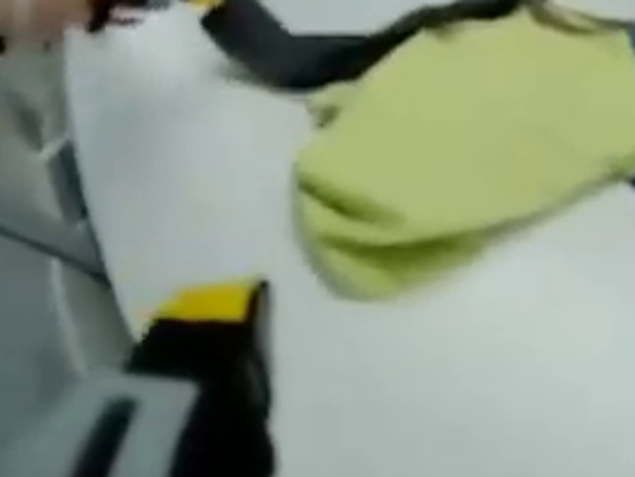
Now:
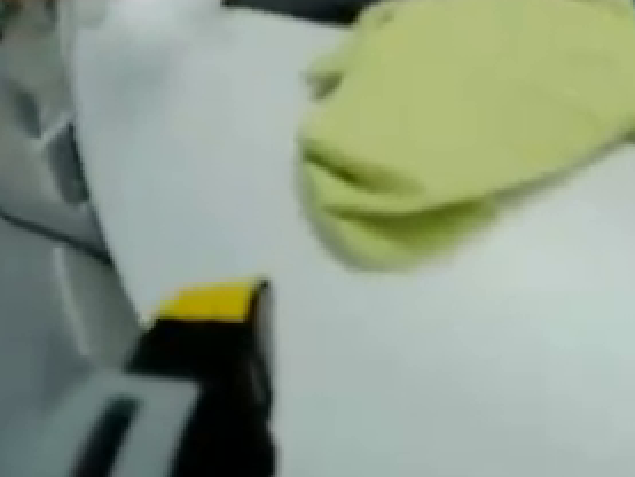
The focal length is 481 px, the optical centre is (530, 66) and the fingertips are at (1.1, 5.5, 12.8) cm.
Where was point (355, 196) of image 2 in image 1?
[346, 228]
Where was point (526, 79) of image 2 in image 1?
[518, 115]
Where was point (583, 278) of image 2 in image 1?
[567, 314]
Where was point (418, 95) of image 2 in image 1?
[411, 129]
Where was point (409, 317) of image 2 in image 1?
[398, 346]
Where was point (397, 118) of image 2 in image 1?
[390, 151]
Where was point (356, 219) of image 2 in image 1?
[347, 249]
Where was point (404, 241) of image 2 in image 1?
[394, 273]
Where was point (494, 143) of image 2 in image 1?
[483, 179]
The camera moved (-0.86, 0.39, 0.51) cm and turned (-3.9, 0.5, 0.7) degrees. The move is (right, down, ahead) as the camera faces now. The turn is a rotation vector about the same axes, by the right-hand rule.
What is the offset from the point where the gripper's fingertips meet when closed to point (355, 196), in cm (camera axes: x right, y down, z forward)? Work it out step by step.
In image 1: (346, 228)
Lens distortion: too large to triangulate
Depth: about 25.9 cm
Right of the camera: about -10.1 cm
Down from the camera: about 7.6 cm
From the fingertips = (right, down, depth) - fingertips = (-10.1, 7.6, 25.9) - (1.1, 5.5, 12.8) = (-11.2, 2.1, 13.1) cm
Is that point where the fingertips would close? no
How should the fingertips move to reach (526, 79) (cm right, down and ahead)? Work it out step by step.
In image 1: (518, 115)
Lens distortion: too large to triangulate
Depth: about 36.8 cm
Right of the camera = (x - centre x) * depth / focal length = (526 - 530) * 36.8 / 481 = -0.3 cm
Down from the camera = (y - centre y) * depth / focal length = (79 - 66) * 36.8 / 481 = 1.0 cm
From the fingertips = (right, down, depth) - fingertips = (-0.3, 1.0, 36.8) - (1.1, 5.5, 12.8) = (-1.4, -4.5, 24.0) cm
Is that point where the fingertips would close? no
